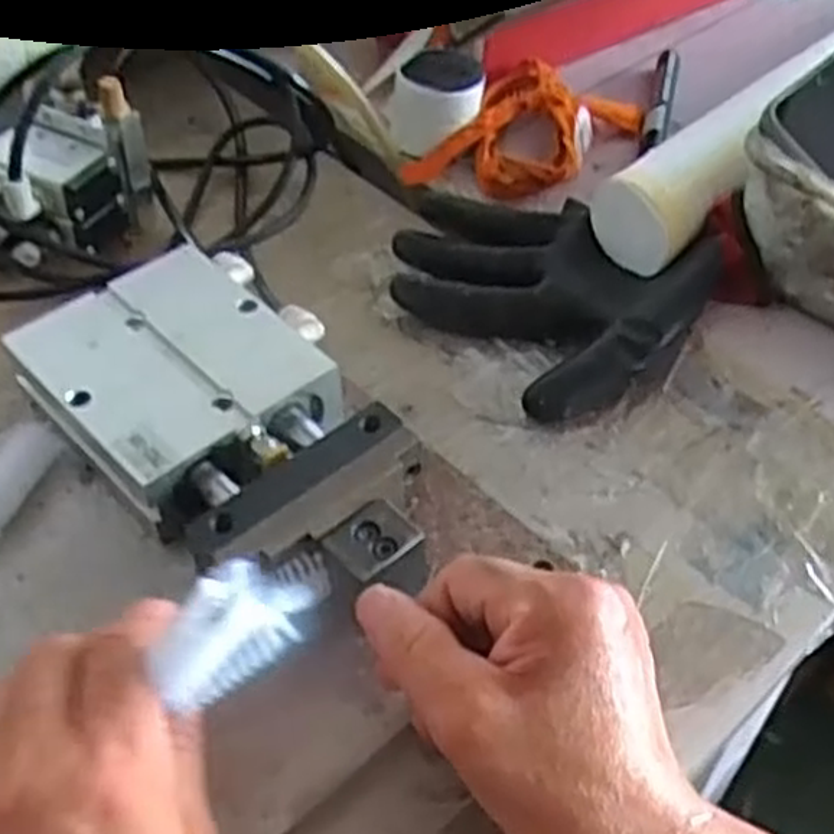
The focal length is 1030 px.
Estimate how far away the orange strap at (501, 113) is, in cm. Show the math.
Endpoints: (400, 175), (643, 113)
Real size ≈ 14.4 cm
Size in the image = sqrt((643 - 400)^2 + (175 - 113)^2) = 251 px
Depth = focal length * real size / size in the image = 1030 * 14.4 / 251 = 59.1 cm
